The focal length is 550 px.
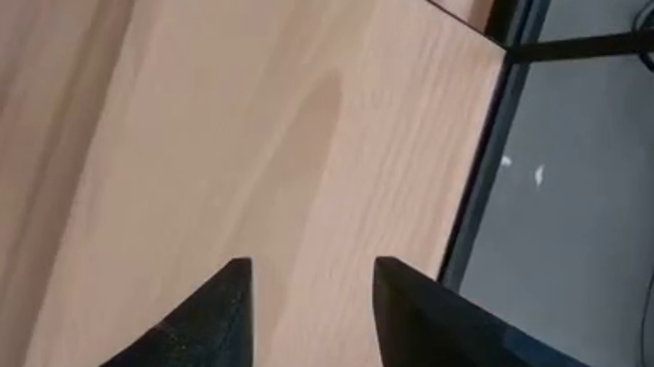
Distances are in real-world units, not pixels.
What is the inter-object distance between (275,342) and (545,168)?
1.73 meters

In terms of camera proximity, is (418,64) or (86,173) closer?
(86,173)

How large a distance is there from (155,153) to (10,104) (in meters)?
0.07

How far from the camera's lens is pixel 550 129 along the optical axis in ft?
5.96

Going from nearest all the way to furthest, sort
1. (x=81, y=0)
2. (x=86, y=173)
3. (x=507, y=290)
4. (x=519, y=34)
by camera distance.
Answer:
(x=86, y=173) → (x=81, y=0) → (x=519, y=34) → (x=507, y=290)

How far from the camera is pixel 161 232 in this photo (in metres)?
0.21

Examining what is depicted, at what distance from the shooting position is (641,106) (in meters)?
2.08

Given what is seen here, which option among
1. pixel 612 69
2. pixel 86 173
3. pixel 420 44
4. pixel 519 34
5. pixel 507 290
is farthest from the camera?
pixel 612 69

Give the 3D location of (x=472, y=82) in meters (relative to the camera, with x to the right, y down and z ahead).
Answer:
(0.079, -0.055, 0.308)

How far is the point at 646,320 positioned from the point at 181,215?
2.58 meters

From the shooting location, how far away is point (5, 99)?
213 mm

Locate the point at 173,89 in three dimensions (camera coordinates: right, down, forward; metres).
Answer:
(-0.061, -0.037, 0.208)

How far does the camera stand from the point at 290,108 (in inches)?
9.54

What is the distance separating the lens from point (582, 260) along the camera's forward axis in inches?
79.53

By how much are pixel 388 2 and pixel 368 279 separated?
0.14m

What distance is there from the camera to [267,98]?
234 millimetres

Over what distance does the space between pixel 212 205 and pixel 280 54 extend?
7.2 cm

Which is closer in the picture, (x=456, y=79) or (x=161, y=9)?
(x=161, y=9)

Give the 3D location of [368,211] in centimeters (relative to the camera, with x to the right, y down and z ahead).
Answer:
(2.0, 1.5, 28.1)

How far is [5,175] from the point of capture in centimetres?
21.7

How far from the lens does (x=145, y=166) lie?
207mm

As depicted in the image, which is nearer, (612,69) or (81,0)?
(81,0)

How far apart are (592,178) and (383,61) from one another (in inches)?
75.88
